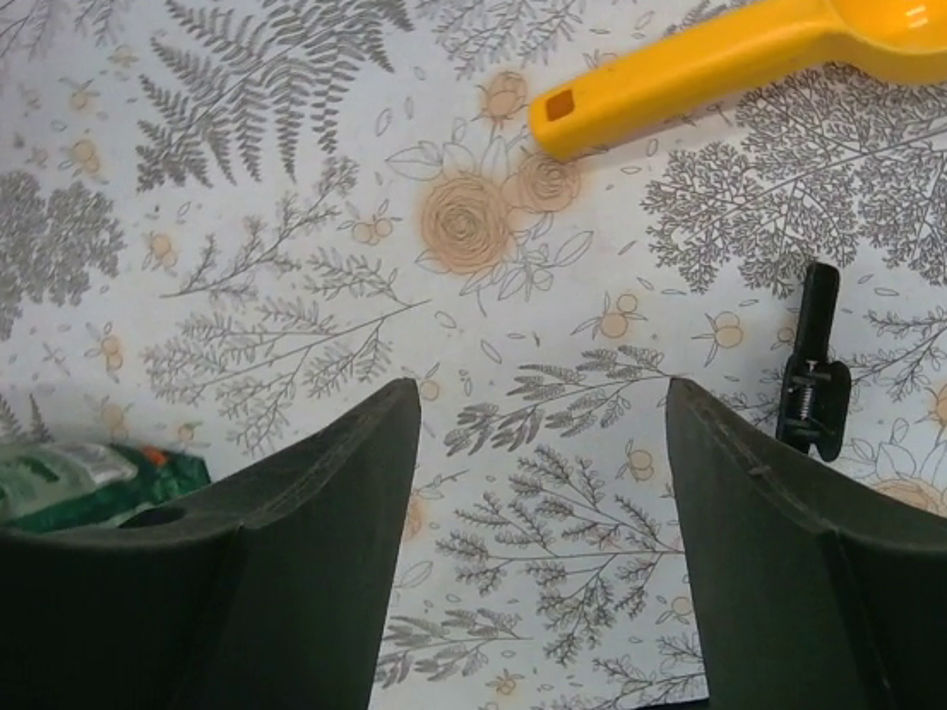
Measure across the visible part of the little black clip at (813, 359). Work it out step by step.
Actual size ≈ 2.0 cm
Endpoints: (791, 356), (845, 365)
Size in the image = sqrt((845 - 791)^2 + (365 - 356)^2) = 55 px
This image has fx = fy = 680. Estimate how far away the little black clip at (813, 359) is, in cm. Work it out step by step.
Distance from the camera = focal length * actual size / size in the image = 680 * 2.0 / 55 = 24.7 cm
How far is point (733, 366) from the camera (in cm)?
28.0
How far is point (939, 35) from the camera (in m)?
0.210
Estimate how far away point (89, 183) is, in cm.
32.5
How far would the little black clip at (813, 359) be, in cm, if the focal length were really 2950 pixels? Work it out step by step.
Distance from the camera = focal length * actual size / size in the image = 2950 * 2.0 / 55 = 107.3 cm
